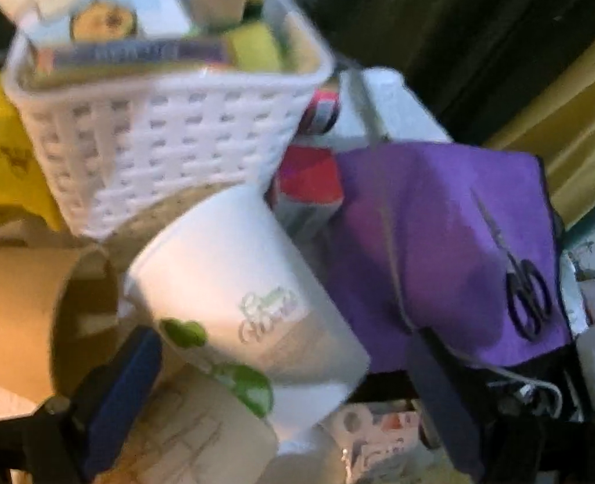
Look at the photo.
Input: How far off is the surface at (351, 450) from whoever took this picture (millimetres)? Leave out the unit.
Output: 161
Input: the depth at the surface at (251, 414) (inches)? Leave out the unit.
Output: 4.4
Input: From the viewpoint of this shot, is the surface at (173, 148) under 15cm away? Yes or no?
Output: Yes.
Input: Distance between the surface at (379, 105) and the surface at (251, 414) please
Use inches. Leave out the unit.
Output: 11.0
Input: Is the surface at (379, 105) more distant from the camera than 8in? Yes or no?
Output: Yes.
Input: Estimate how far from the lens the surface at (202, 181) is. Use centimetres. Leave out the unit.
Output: 12.9
